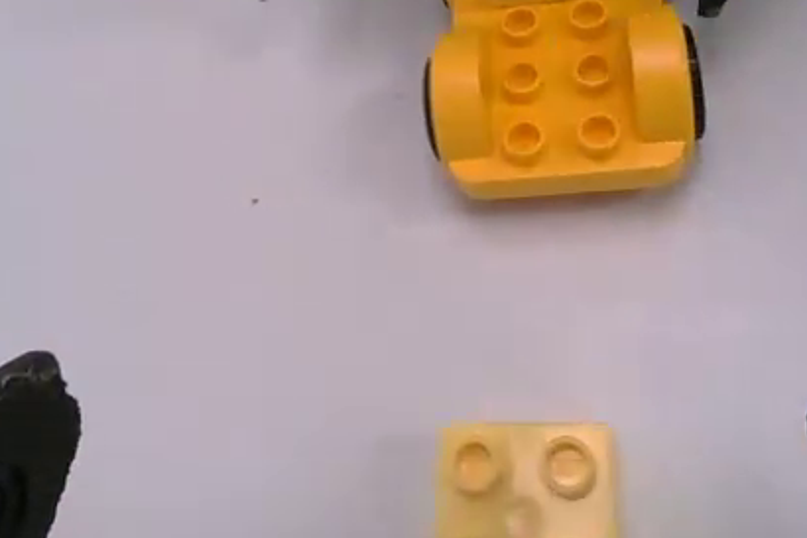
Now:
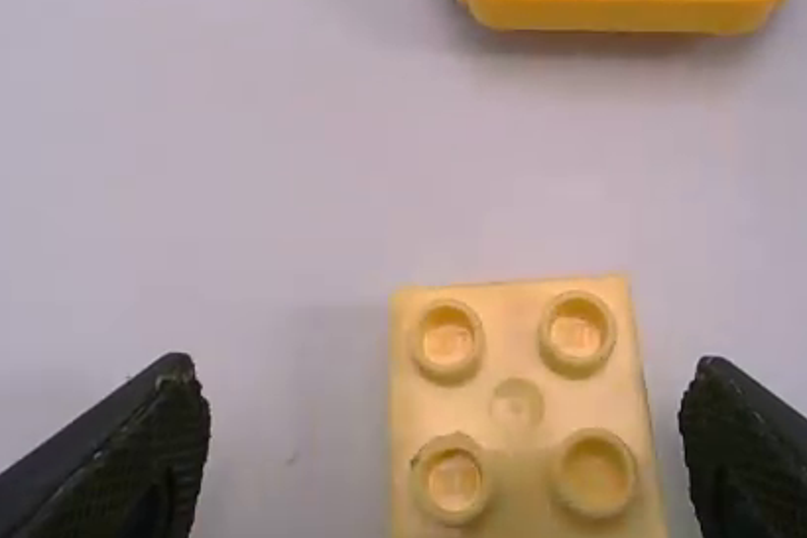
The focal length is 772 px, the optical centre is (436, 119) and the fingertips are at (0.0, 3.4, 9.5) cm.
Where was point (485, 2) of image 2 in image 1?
[467, 185]
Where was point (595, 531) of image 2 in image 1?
out of view
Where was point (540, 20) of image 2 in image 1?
[511, 192]
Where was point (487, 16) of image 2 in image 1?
[472, 192]
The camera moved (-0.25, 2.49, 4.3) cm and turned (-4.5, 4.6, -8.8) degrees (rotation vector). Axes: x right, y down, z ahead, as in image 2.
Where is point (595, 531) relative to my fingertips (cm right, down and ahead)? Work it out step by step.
In image 1: out of view, so can't triangulate
Depth by eye ~ 8.6 cm
Right of the camera = (x - centre x) * depth / focal length = (595 - 436) * 8.6 / 772 = 1.8 cm
Down from the camera = (y - centre y) * depth / focal length = (531 - 119) * 8.6 / 772 = 4.6 cm
From the fingertips = (right, down, depth) - fingertips = (1.8, 4.6, 8.6) - (0.0, 3.4, 9.5) = (1.8, 1.2, -0.9) cm
Between the fingers? yes
